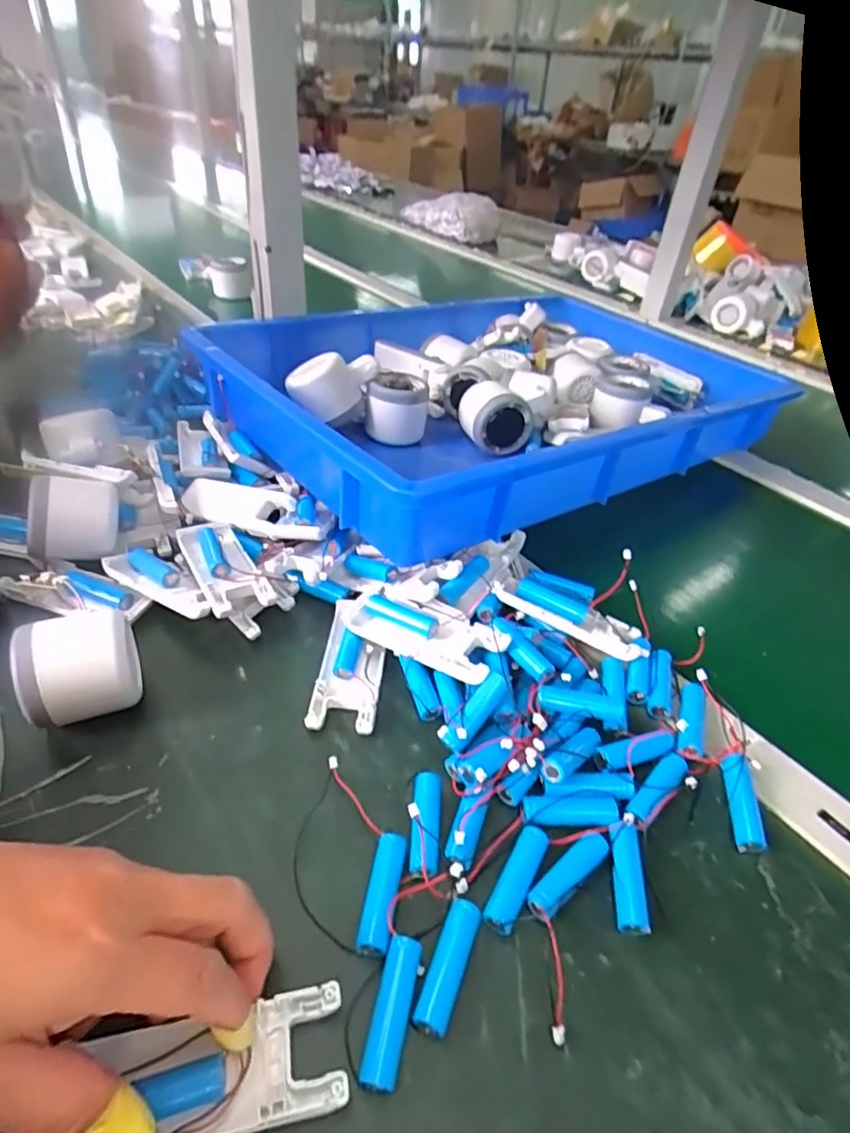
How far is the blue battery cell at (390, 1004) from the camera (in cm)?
24.5
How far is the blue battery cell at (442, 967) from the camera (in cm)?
26.1
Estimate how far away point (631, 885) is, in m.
0.28
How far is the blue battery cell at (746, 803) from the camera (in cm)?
32.1
